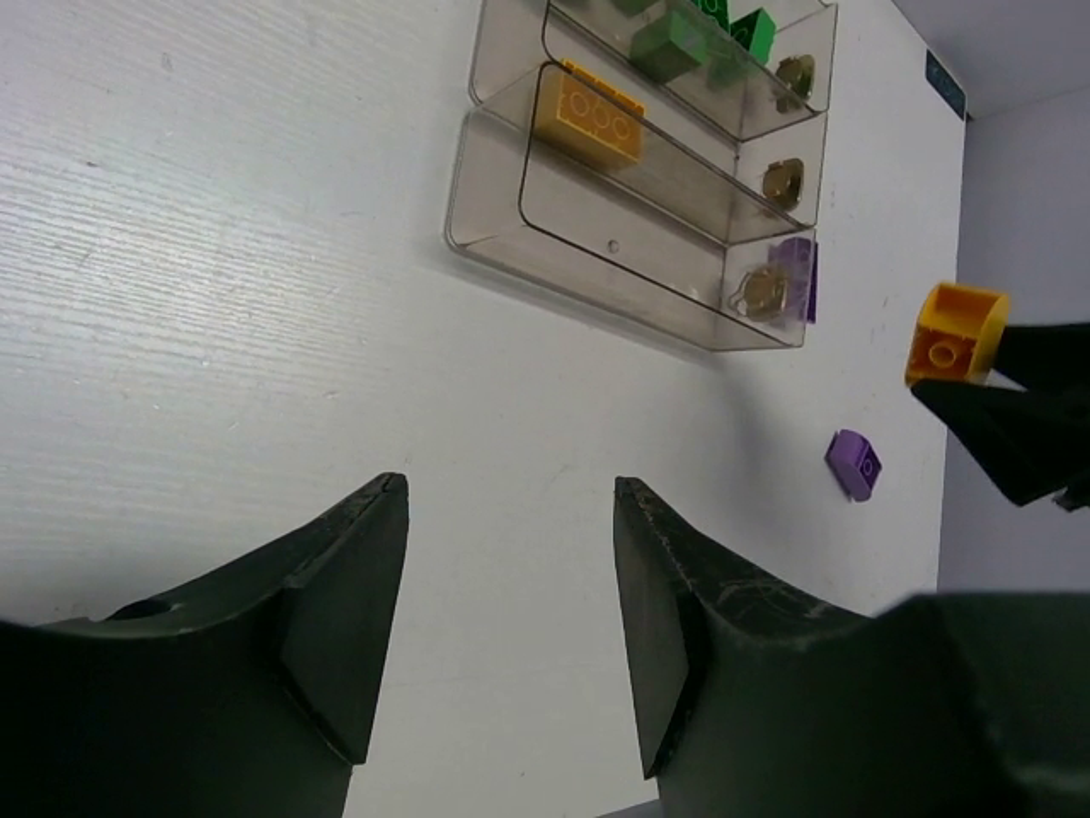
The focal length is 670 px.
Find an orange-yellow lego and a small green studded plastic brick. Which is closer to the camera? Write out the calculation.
Orange-yellow lego: pixel (963, 319), depth ≈ 34.5 cm
Small green studded plastic brick: pixel (671, 46), depth ≈ 39.6 cm
Comparison: 34.5 < 39.6
Closer to the camera: orange-yellow lego
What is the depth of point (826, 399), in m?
0.564
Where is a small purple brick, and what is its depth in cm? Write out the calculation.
Pixel: (854, 460)
Endpoints: (836, 433), (871, 489)
Apparent size = sqrt((871 - 836)^2 + (489 - 433)^2) = 66 px
Physical size ≈ 5.7 cm
Depth = focal length * physical size / apparent size = 670 * 5.7 / 66 = 57.9 cm
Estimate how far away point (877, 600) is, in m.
0.627
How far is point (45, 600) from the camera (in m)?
0.236
